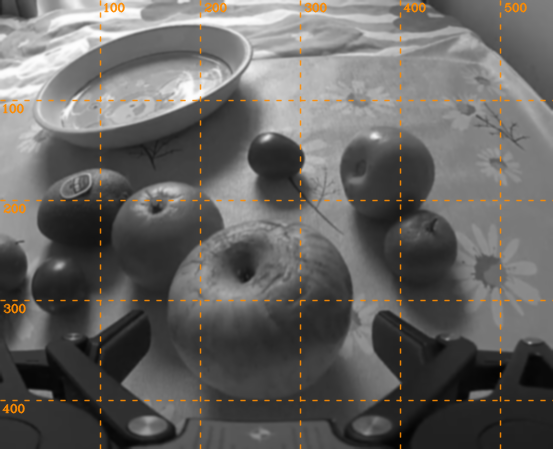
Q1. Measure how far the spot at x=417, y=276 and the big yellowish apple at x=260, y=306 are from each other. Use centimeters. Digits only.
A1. 9.8

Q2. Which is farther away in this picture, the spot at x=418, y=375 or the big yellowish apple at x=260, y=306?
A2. big yellowish apple at x=260, y=306

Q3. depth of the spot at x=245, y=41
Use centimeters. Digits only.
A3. 31.2

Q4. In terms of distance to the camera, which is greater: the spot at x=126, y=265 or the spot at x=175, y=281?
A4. spot at x=126, y=265

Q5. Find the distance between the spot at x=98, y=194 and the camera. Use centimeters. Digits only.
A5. 20.1

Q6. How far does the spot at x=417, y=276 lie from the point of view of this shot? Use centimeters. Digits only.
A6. 18.2

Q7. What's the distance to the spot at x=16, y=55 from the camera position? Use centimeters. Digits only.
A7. 95.3

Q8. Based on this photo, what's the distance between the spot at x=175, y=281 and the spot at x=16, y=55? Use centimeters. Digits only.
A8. 128.9

